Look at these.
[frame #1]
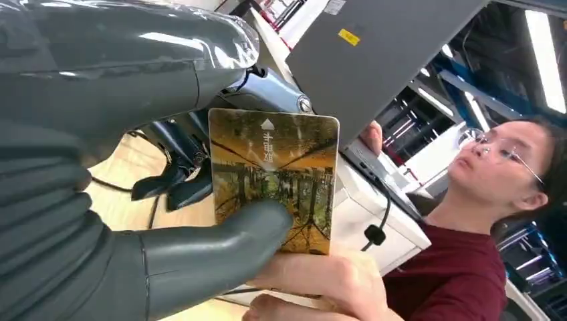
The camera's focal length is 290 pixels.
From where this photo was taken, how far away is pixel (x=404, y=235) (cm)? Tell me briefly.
About 40.7cm.
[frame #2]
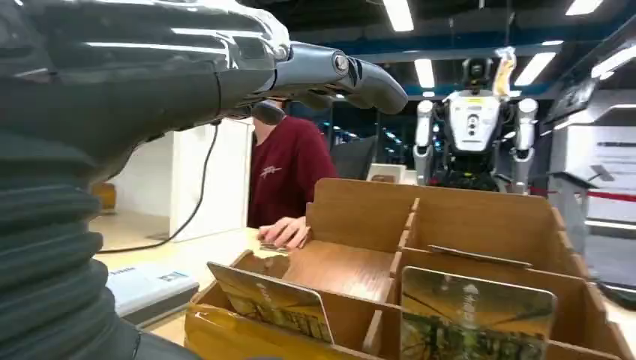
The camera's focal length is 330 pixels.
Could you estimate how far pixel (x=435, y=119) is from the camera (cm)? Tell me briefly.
About 203.6cm from the camera.
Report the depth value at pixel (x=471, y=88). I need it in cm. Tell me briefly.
Looks like 196.6cm.
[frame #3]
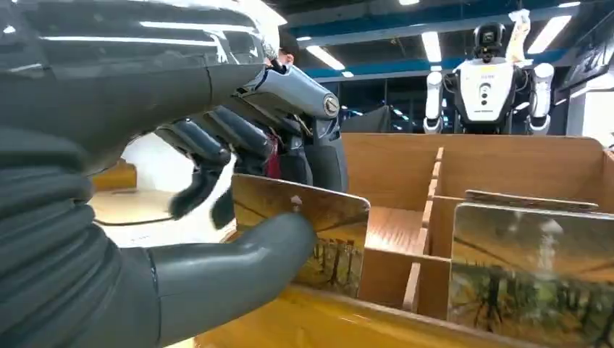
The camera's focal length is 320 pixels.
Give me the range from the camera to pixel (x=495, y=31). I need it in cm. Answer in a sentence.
I'd estimate 184.0cm.
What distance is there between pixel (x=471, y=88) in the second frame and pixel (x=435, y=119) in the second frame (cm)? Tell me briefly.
Estimated: 26.8cm.
